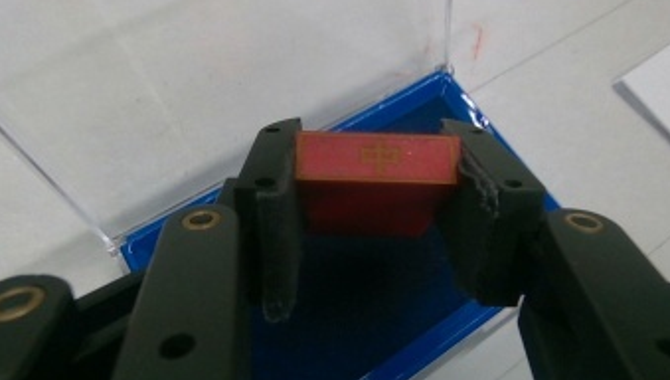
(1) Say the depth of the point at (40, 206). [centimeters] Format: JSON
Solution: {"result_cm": 15.4}
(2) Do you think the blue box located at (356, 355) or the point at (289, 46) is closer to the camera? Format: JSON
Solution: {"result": "blue box located at (356, 355)"}
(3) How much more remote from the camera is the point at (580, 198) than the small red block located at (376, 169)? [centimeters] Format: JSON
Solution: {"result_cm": 6.7}
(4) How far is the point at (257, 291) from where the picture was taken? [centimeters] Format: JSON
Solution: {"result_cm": 8.7}
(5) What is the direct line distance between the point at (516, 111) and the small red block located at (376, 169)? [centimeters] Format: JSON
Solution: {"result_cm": 10.8}
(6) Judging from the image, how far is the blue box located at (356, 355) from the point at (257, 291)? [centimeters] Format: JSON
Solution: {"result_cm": 5.3}
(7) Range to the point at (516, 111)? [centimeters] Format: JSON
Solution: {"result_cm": 17.9}
